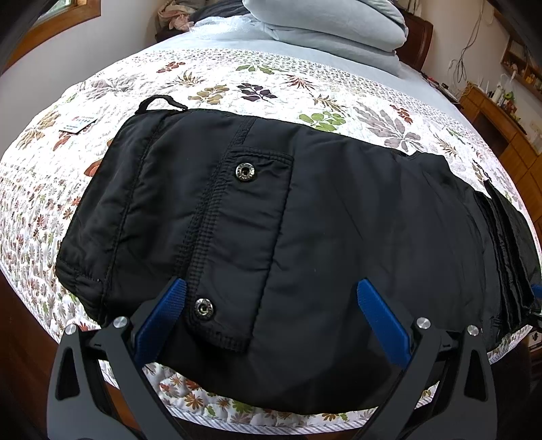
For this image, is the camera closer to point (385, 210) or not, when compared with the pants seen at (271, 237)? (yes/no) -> no
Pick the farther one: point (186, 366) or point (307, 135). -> point (307, 135)
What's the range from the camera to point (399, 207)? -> 13.2 cm
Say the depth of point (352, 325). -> 9.4 cm
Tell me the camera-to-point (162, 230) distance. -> 10.4 cm
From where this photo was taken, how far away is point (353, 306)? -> 9.8 cm
